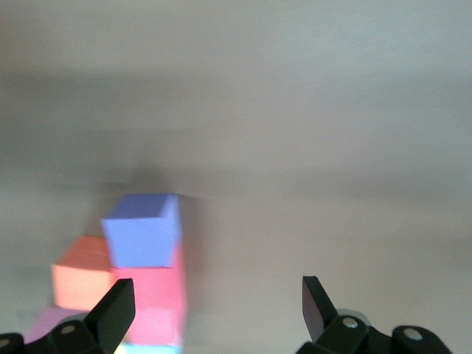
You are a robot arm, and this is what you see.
Input: Between the claim that the red block seen at 82,276 is further left than the pink block seen at 158,324 and the claim that the pink block seen at 158,324 is further left than the red block seen at 82,276, which is mistaken, the second claim or the first claim?
Output: the second claim
Input: After flipping this image so left swaps with right, is the purple block seen at 54,315 on the left or right?
Output: right
Input: After a left-right flip of the image, is the purple block seen at 54,315 to the left or right of the blue block seen at 141,228?
Output: right
Input: From the camera's view, is it false that the pink block seen at 158,324 is to the left of the gripper?
Output: no
